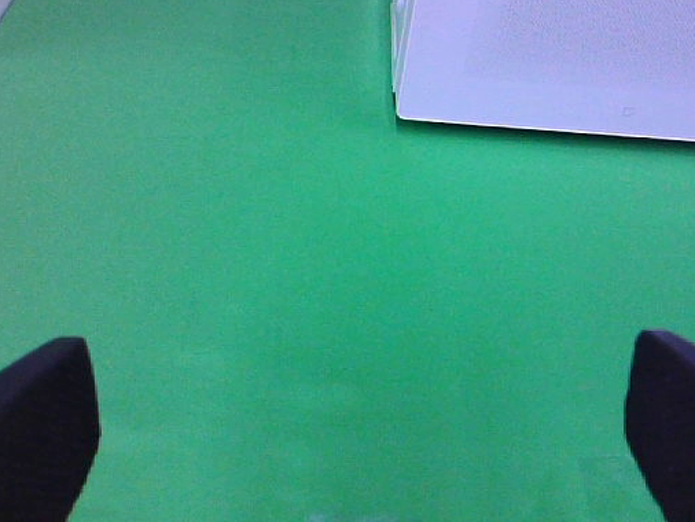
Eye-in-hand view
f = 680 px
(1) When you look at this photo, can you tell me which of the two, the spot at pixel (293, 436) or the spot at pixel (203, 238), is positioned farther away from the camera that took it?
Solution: the spot at pixel (203, 238)
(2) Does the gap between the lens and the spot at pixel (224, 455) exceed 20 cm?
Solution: yes
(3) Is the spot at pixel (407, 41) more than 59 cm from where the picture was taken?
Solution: no
